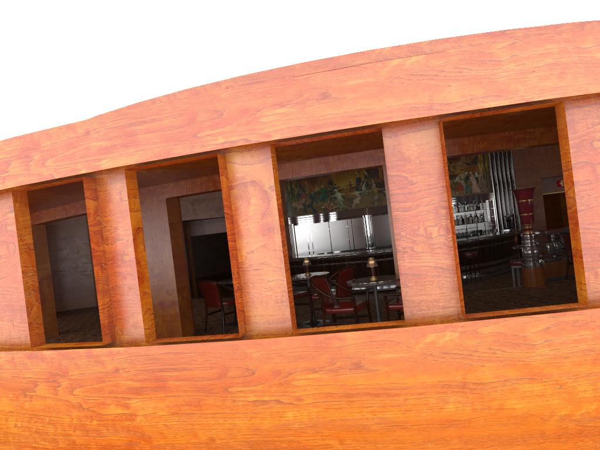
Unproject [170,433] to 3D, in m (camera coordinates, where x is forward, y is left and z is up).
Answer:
(4.16, 1.04, -1.61)

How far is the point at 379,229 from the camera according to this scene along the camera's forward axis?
16.0 meters

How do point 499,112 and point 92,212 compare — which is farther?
point 92,212

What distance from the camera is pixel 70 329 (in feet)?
33.5

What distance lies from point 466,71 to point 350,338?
206cm

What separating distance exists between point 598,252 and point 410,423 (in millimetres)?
1836

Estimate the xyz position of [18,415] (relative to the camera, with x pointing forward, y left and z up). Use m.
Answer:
(4.75, 2.57, -1.68)

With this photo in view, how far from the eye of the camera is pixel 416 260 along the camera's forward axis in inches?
153

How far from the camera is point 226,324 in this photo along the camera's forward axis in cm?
844

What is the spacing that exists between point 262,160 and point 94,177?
1578 mm

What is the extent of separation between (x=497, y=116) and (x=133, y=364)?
13.2 ft

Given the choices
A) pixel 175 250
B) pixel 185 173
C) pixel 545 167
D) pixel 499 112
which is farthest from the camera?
pixel 545 167

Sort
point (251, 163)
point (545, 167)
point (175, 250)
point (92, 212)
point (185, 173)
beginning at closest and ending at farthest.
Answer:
point (251, 163) < point (92, 212) < point (185, 173) < point (175, 250) < point (545, 167)

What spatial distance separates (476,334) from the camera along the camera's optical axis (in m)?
3.64

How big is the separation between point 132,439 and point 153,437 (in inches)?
8.3

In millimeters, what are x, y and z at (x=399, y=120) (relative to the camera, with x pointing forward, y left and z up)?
(3684, -708, 793)

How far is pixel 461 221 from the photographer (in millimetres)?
15754

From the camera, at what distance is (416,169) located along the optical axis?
12.7ft

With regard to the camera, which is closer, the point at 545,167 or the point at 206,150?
the point at 206,150

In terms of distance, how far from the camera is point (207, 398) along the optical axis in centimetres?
406

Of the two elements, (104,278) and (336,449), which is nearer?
(336,449)

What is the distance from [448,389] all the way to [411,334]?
1.52 feet

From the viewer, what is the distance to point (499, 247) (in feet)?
44.9
